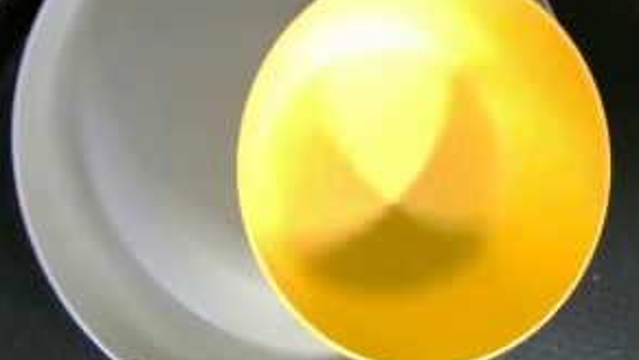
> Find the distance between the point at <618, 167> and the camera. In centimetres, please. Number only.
29.5
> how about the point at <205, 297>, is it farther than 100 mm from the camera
Yes
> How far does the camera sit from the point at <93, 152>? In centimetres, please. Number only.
23.0
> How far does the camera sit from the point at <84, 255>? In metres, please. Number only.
0.222
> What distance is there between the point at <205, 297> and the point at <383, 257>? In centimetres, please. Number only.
6.1
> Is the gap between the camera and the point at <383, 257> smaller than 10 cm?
No
